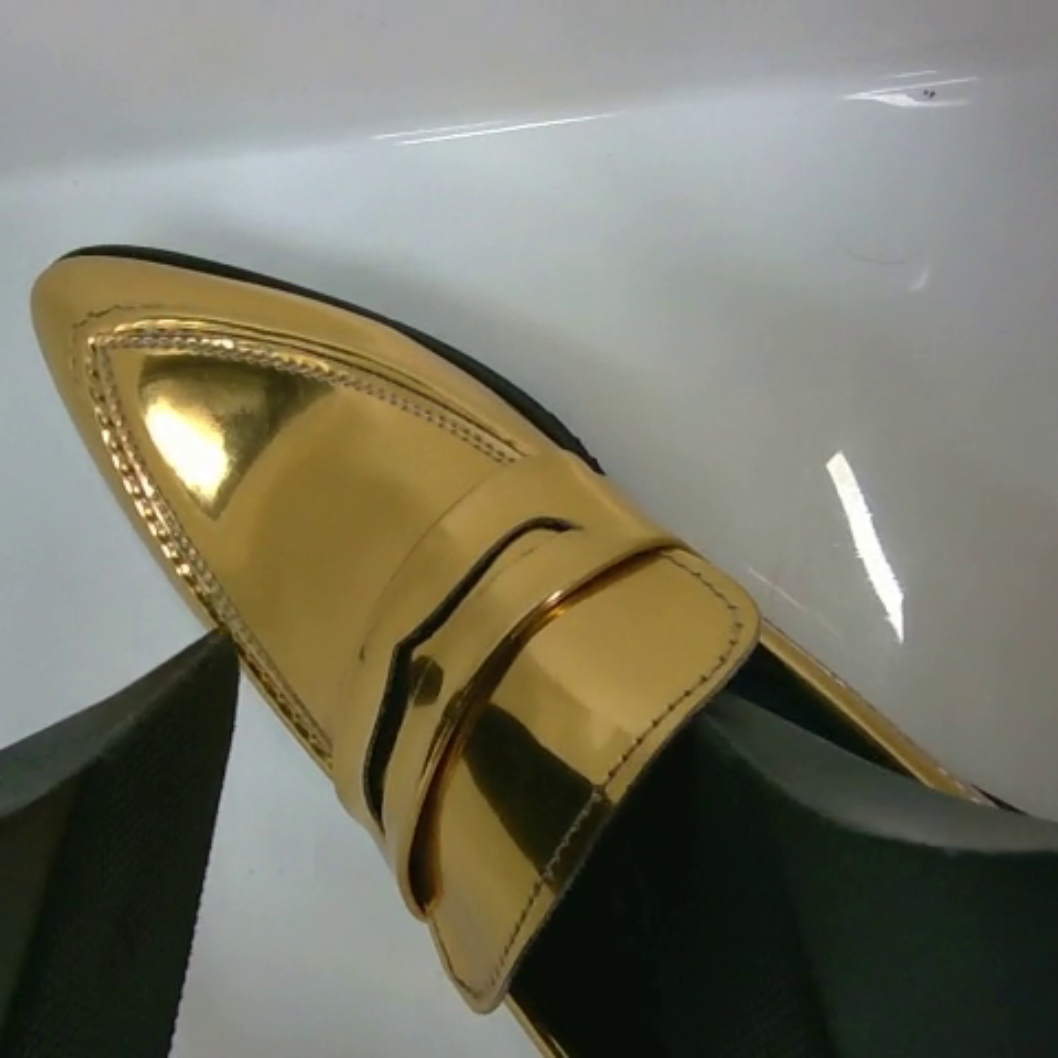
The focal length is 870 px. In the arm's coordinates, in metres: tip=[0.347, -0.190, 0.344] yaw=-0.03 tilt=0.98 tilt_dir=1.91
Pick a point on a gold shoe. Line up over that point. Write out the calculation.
Gold shoe: pixel (371, 530)
Where the gripper would land: (416, 640)
Error right in the picture: about -0.009 m
Error up in the picture: about 0.019 m
Picture right, in the arm's axes = (cos(yaw), sin(yaw)) = (cos(-0.03), sin(-0.03)) = (1.000, -0.030)
Picture up, in the arm's axes = (-sin(yaw), cos(yaw)) = (0.030, 1.000)
Move = error right * picture right + error up * picture up = -0.009 * (1.000, -0.030) + 0.019 * (0.030, 1.000) = (-0.008, 0.019) m
New position = tip + move = (0.347, -0.190) + (-0.008, 0.019) = (0.339, -0.171) m
Length of the move = sqrt((-0.008)^2 + 0.019^2) = 0.021 m
Lined up before moving (within 0.02 m)? 0.021 >= 0.02, so no
